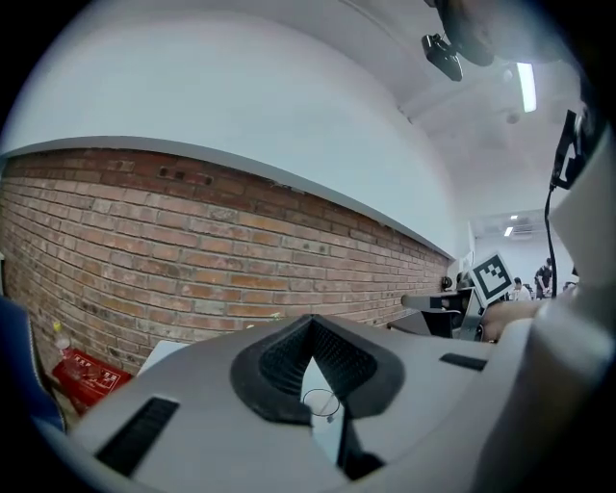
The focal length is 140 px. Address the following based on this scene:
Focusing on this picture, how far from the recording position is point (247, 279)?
51.7 centimetres

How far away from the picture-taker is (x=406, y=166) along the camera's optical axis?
87.5 cm

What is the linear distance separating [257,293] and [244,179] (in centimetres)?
44.9

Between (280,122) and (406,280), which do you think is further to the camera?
(406,280)

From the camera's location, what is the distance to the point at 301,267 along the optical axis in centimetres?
61.9

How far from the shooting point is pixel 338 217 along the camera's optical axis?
2.363 feet

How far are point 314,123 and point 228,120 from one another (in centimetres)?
34.5

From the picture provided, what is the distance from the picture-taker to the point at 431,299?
0.599 feet

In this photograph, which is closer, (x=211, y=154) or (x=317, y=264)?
(x=211, y=154)

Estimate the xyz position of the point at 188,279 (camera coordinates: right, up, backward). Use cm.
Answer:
(-41.8, -12.3, -41.9)

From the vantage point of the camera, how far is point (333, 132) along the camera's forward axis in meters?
0.56

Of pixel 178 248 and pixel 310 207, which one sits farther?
pixel 310 207

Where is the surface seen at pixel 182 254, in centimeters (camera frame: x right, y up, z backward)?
(-43.6, -3.5, -41.5)

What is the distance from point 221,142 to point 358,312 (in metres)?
0.99

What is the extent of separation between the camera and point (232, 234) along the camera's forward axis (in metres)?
0.50

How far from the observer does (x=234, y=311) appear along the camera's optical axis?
19.11 inches

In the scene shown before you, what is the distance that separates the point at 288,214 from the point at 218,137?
0.38 metres
